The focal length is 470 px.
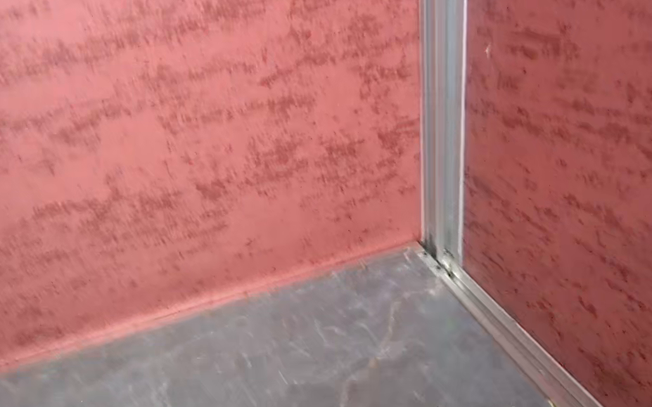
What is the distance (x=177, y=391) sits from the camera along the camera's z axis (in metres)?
0.406

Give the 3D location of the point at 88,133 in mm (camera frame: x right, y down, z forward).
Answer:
(-215, -59, 414)

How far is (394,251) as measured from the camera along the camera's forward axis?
21.30 inches

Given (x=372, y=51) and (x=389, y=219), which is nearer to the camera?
(x=372, y=51)

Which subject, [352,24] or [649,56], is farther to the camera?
[352,24]

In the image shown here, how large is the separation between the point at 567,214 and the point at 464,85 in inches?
6.31

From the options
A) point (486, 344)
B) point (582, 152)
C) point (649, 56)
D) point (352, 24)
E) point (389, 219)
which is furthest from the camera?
point (389, 219)

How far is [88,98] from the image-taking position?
40.4cm

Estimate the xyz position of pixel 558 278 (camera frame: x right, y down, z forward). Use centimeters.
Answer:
(19.9, 6.2, 42.9)

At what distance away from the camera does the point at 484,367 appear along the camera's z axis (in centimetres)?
39.5

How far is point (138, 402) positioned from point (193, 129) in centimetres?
23.8

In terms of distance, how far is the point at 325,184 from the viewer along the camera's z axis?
51.9cm

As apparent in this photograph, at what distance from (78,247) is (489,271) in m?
0.434

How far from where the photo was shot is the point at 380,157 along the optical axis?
529 mm

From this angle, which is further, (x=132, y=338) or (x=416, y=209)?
(x=416, y=209)

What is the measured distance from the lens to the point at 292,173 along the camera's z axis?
0.500 meters

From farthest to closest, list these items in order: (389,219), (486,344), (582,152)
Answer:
(389,219), (486,344), (582,152)

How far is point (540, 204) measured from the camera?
43.1cm

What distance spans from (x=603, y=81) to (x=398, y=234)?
27.2 centimetres

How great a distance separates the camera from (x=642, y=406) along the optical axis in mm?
371

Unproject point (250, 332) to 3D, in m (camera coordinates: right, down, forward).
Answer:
(-0.076, 0.120, 0.461)

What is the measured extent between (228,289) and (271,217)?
0.316ft

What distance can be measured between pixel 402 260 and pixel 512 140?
0.531ft
